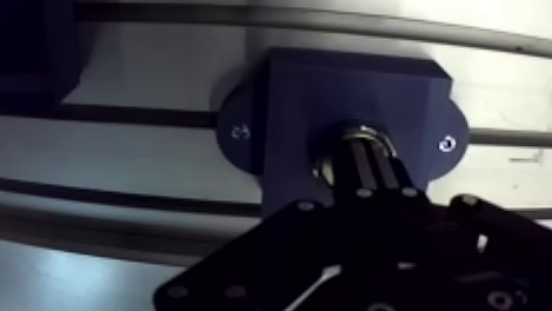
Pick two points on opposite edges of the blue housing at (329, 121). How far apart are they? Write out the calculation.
Physical span ≈ 10.4 cm
Edges: (217, 142), (450, 99)
Span in pixels = √((450 − 217)² + (142 − 99)²) = 237 px
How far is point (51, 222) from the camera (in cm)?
23.7
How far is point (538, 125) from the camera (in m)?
0.211
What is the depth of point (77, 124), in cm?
20.9
